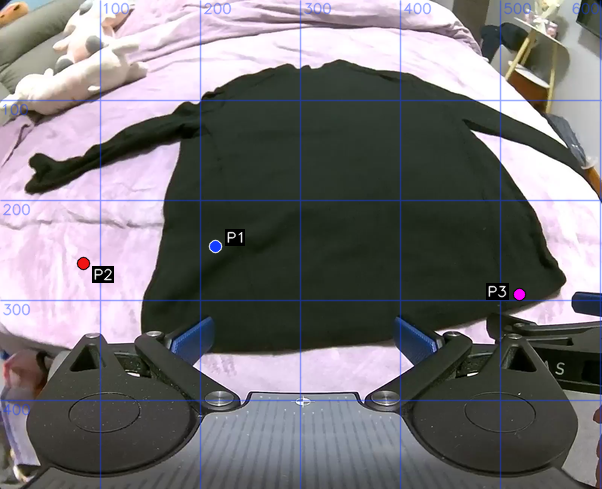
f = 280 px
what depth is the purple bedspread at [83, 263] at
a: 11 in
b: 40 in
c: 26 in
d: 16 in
a
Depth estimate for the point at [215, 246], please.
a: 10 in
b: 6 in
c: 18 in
a
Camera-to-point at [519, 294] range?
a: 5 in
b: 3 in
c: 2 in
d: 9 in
d
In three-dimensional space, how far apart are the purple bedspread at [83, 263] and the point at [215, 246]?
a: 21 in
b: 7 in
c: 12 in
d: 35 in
b
